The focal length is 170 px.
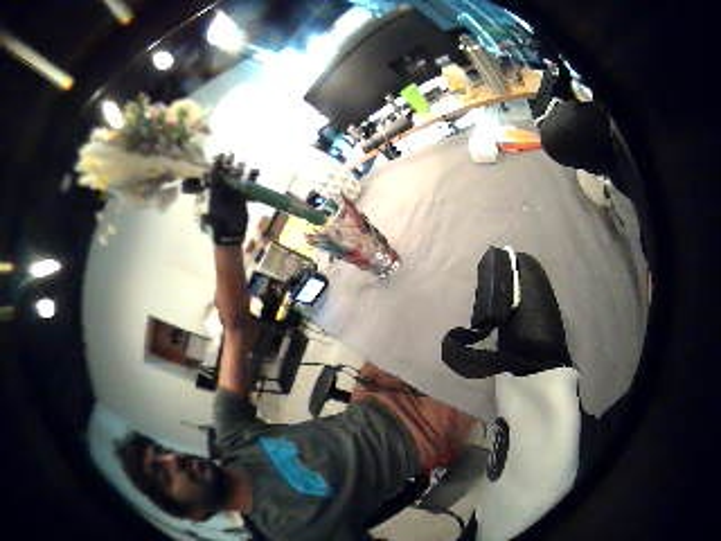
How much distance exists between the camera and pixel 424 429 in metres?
0.360

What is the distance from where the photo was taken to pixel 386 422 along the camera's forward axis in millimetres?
389

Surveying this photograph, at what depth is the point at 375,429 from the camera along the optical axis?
36.9cm
